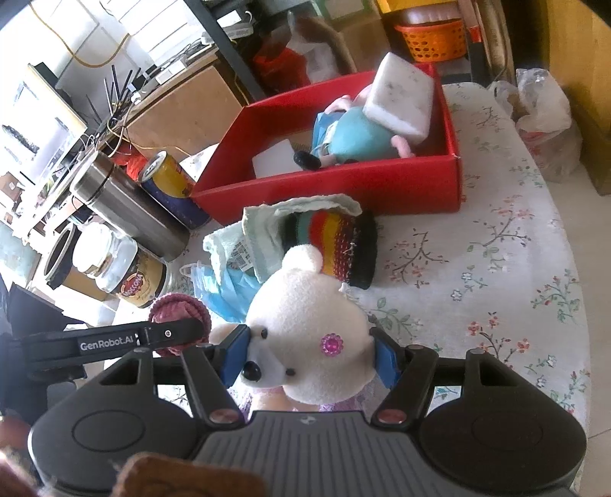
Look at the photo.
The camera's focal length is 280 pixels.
what is distance of the striped knitted pouch located at (336, 241) to the camera
Answer in cm. Answer in JSON.
=> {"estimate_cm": 23.0}
what is distance of the orange basket located at (432, 38) to the camera
Answer in cm. Answer in JSON.
=> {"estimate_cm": 50.4}
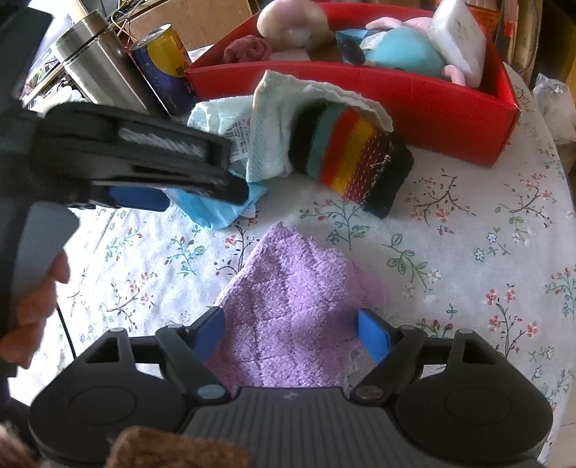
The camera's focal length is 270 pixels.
what is distance of the purple towel located at (291, 309) to the camera
Answer in cm. Answer in JSON.
=> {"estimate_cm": 14.2}
what is distance of the dark red cloth located at (248, 49) to the camera
Answer in cm. Answer in JSON.
=> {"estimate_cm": 20.7}
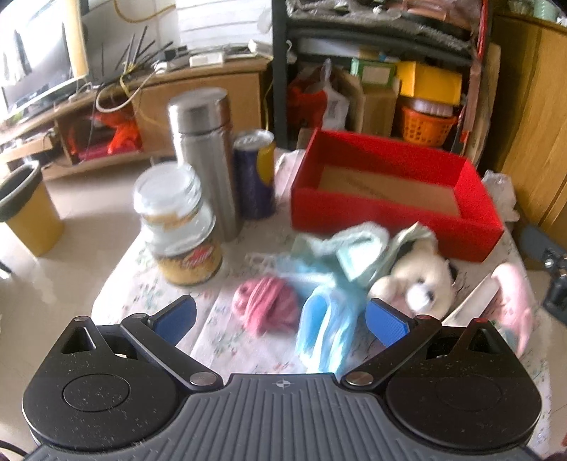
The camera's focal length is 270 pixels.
what is distance of pixel (483, 250) to the camera
Answer in cm. Answer in JSON.
=> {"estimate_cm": 28.2}
what is distance of pixel (377, 254) to the camera
Answer in cm. Answer in JSON.
=> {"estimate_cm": 22.6}
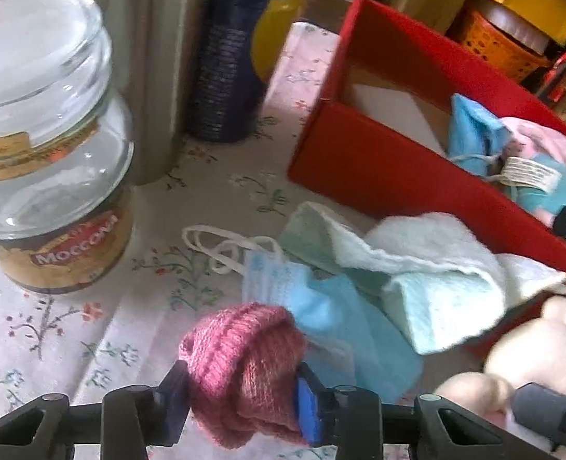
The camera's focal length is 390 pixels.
what is distance of the pink knit ball located at (245, 373) to the camera
Answer in cm. Answer in JSON.
=> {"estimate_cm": 12.1}
what is distance of pixel (241, 294) to the camera
Answer in cm. Answer in JSON.
=> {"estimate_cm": 20.1}
